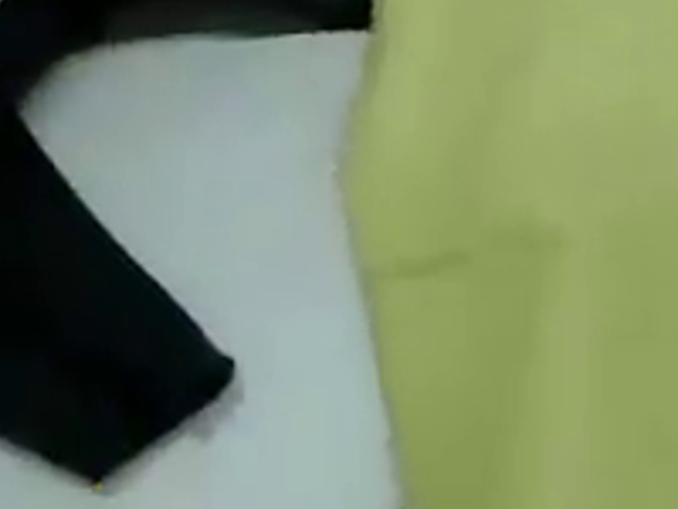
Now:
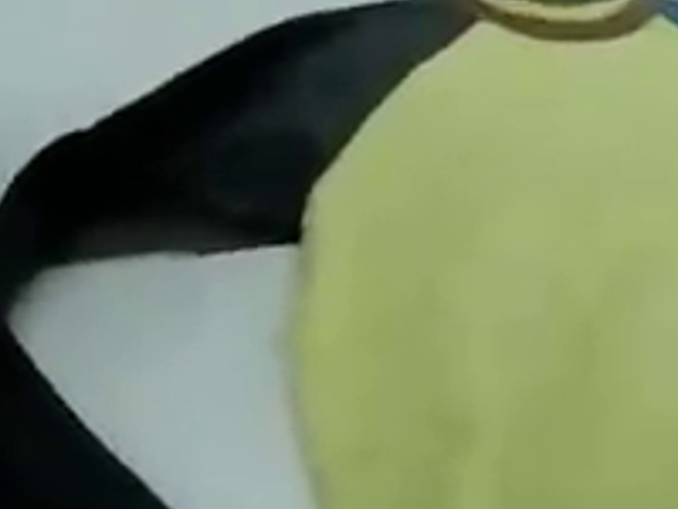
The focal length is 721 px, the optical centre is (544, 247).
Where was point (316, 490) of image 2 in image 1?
[365, 306]
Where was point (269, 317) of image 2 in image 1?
[326, 106]
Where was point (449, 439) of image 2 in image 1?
[530, 257]
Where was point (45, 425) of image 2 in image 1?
[50, 219]
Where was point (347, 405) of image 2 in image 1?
[411, 208]
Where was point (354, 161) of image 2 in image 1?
out of view
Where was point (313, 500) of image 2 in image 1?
[360, 317]
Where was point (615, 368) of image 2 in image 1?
out of view
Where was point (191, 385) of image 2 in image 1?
[227, 178]
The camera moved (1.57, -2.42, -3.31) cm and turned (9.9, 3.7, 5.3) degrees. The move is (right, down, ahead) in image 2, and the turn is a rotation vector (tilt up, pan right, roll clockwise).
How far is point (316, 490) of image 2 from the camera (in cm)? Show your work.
In image 1: (365, 306)
Lens distortion: too large to triangulate
Depth by eye ≈ 20.1 cm
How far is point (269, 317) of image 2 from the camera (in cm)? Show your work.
In image 1: (326, 106)
Lens distortion: too large to triangulate
Depth by eye ≈ 24.1 cm
